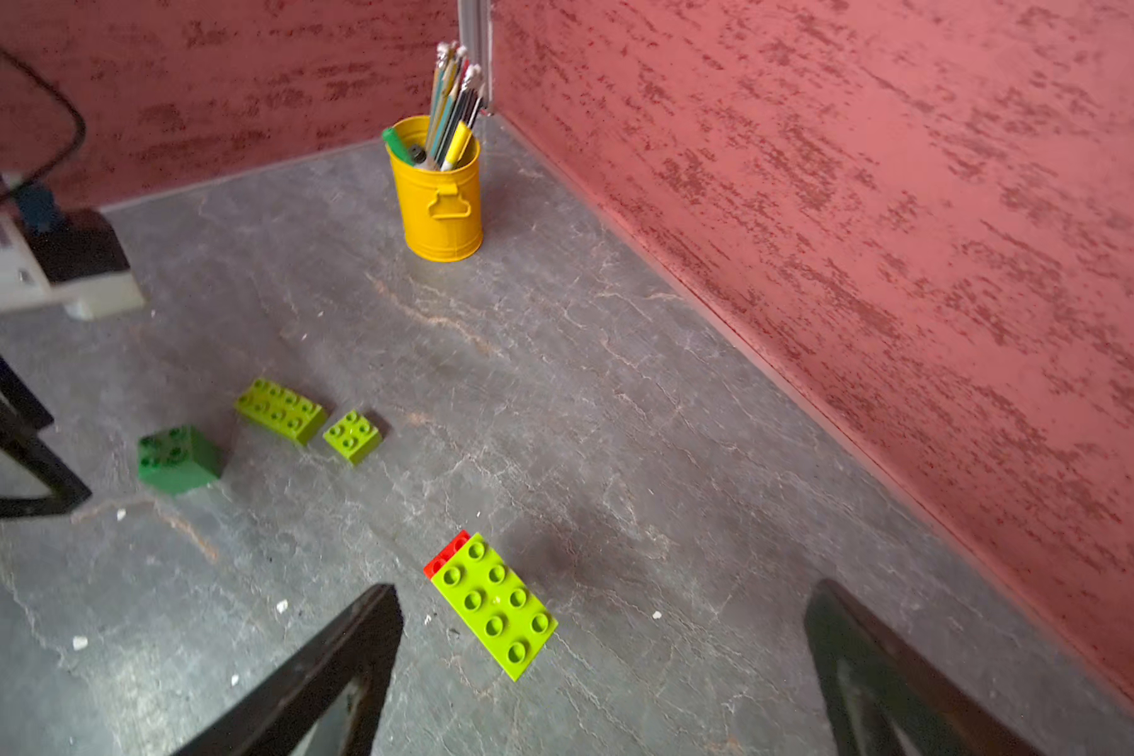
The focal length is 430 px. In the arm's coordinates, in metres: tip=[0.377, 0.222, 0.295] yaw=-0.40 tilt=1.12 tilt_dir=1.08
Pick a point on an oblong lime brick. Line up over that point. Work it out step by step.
Oblong lime brick: pixel (282, 412)
Where the gripper would land: (532, 683)
Offset right in the picture ≈ -0.232 m
Offset up in the picture ≈ 0.171 m
Picture right, in the arm's axes = (cos(yaw), sin(yaw)) = (cos(-0.40), sin(-0.40)) = (0.921, -0.389)
Picture up, in the arm's axes = (-sin(yaw), cos(yaw)) = (0.389, 0.921)
Move = offset right · picture right + offset up · picture up = -0.232 · (0.921, -0.389) + 0.171 · (0.389, 0.921) = (-0.147, 0.248) m
Goal = tip + move = (0.377, 0.222) + (-0.147, 0.248) = (0.230, 0.470) m
Length of the move = √((-0.147)² + 0.248²) = 0.288 m
Lined up before the move (within 0.02 m)? 0.288 ≥ 0.02, so no
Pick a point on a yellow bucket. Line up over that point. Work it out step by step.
Yellow bucket: pixel (441, 204)
Where the gripper would land: (532, 683)
Offset right in the picture ≈ -0.141 m
Offset up in the picture ≈ 0.382 m
Picture right, in the arm's axes = (cos(yaw), sin(yaw)) = (cos(-0.40), sin(-0.40)) = (0.921, -0.389)
Picture up, in the arm's axes = (-sin(yaw), cos(yaw)) = (0.389, 0.921)
Move = offset right · picture right + offset up · picture up = -0.141 · (0.921, -0.389) + 0.382 · (0.389, 0.921) = (0.019, 0.407) m
Goal = tip + move = (0.377, 0.222) + (0.019, 0.407) = (0.396, 0.629) m
Length of the move = √(0.019² + 0.407²) = 0.407 m
Lined up before the move (within 0.02 m)? 0.407 ≥ 0.02, so no
